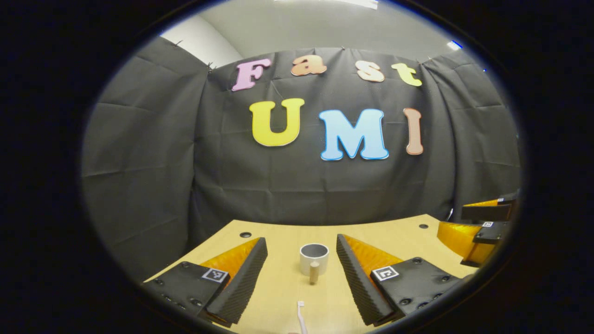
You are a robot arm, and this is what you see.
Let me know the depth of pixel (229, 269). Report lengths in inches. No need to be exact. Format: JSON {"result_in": 3}
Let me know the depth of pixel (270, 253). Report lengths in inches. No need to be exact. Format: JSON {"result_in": 19}
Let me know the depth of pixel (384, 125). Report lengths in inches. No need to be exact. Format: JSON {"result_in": 28}
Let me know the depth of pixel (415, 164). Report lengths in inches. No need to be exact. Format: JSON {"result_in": 26}
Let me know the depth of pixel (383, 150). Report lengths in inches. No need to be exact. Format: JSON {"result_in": 28}
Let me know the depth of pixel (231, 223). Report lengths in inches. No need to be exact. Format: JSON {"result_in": 30}
